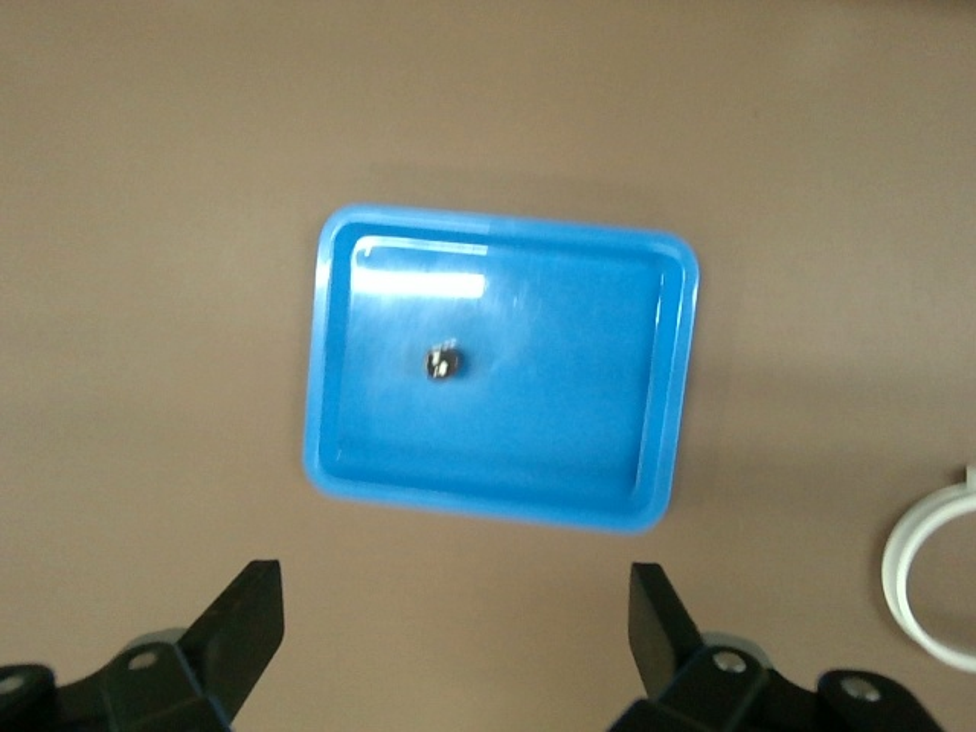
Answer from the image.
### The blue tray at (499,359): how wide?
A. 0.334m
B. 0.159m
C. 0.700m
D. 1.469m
A.

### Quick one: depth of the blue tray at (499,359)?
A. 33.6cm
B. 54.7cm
B.

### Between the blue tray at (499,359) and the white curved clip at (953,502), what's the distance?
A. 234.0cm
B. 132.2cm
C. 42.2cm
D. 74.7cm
C.

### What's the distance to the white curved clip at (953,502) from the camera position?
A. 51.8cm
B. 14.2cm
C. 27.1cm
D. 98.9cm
A.

